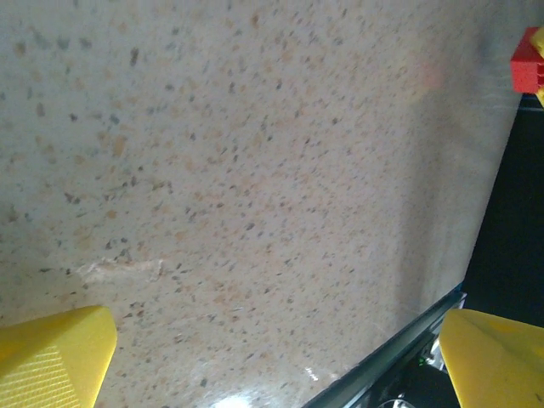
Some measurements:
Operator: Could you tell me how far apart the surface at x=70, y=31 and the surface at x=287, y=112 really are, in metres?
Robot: 0.083 metres
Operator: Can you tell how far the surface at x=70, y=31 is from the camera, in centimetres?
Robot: 7.7 centimetres
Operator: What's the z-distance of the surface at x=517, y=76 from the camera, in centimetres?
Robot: 29.1 centimetres
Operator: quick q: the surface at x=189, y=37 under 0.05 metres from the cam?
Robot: No
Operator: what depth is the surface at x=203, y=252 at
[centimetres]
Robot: 12.6 centimetres
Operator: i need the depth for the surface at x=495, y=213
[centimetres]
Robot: 62.5 centimetres
